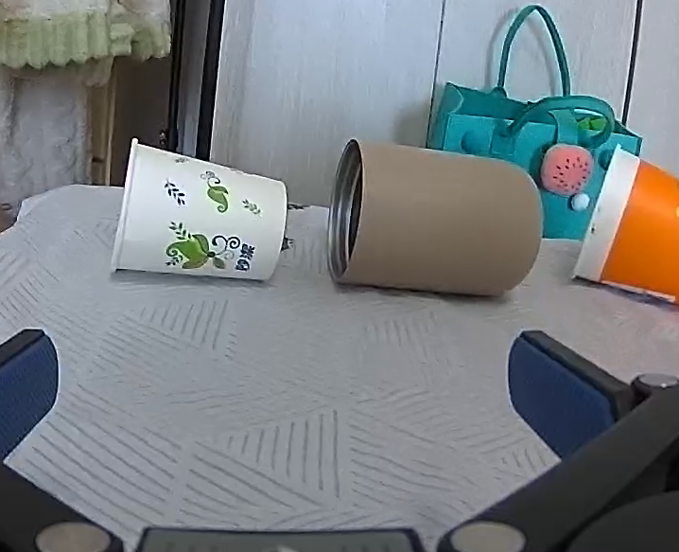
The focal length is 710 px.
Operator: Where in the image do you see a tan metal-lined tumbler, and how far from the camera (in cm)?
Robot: (433, 215), 35.2 centimeters
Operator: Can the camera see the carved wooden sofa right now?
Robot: no
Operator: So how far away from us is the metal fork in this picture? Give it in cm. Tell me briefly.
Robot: I don't see a metal fork.
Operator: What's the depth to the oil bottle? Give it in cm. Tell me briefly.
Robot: This photo doesn't show any oil bottle.
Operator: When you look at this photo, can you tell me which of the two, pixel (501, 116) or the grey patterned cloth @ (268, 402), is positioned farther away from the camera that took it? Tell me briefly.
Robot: I think pixel (501, 116).
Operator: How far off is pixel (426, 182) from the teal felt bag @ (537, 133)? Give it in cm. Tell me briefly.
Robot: ~61.8 centimeters
